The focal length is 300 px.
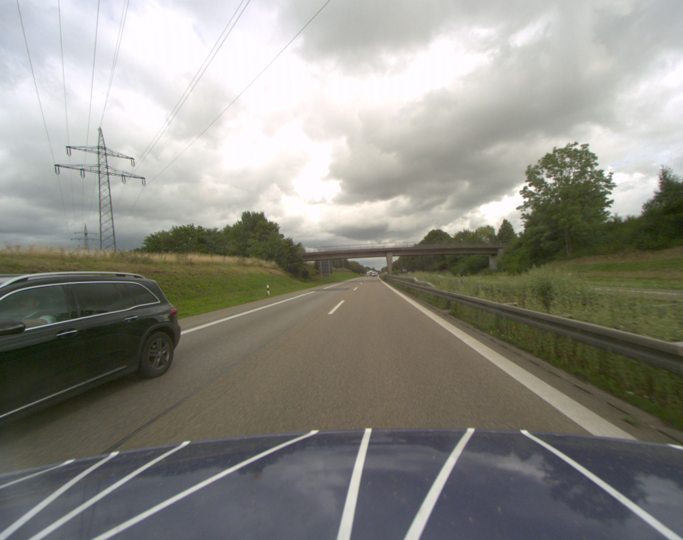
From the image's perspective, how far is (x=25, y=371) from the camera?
325 cm

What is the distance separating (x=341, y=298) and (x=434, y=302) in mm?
7717

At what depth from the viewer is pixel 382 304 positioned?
1623 cm

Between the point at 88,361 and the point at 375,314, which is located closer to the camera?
the point at 88,361

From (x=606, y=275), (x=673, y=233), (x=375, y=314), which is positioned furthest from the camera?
(x=606, y=275)

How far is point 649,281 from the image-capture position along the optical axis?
18969mm

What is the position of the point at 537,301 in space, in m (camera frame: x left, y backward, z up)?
(-5.27, -7.61, -0.84)

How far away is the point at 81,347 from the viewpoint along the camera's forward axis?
384cm

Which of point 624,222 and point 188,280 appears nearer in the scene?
point 188,280

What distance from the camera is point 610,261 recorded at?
24.9 meters

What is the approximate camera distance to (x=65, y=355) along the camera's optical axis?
143 inches

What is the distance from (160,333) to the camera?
16.7 ft

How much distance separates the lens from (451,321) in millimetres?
9969

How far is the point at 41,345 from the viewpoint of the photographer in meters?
3.37

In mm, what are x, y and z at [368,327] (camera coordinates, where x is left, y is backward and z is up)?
(-877, -9314, -1780)

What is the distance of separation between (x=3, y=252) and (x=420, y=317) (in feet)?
57.2

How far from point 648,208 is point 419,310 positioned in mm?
23318

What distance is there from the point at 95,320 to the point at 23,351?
905 millimetres

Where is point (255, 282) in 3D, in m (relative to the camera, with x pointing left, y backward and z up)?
(8.46, -31.60, -1.28)

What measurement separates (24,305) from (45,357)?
62 centimetres

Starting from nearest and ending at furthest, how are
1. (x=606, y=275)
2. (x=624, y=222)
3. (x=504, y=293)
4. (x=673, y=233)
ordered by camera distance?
(x=504, y=293)
(x=673, y=233)
(x=606, y=275)
(x=624, y=222)

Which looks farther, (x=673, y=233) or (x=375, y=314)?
(x=673, y=233)

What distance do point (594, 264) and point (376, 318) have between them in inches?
1084
